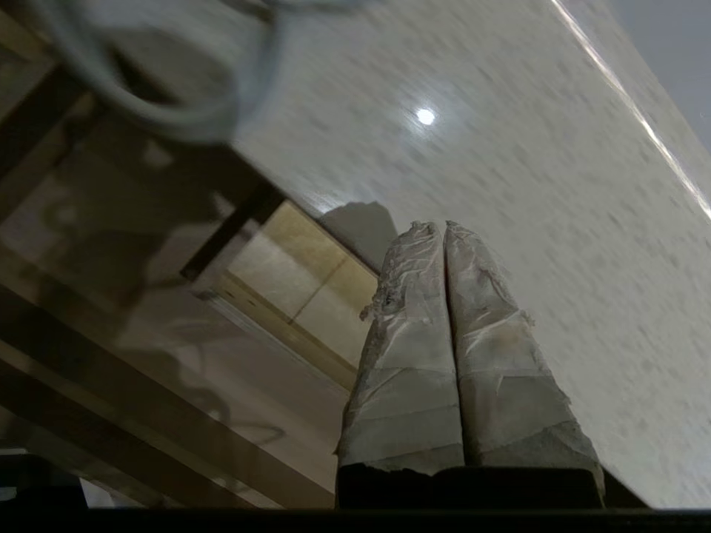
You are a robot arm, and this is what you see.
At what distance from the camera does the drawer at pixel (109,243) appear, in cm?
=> 68.1 cm
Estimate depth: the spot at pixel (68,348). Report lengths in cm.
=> 67.0 cm
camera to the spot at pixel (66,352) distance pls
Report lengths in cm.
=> 66.6 cm
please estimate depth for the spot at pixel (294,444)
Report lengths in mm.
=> 803 mm
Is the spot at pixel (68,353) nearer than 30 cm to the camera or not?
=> no
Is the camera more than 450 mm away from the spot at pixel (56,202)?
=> yes
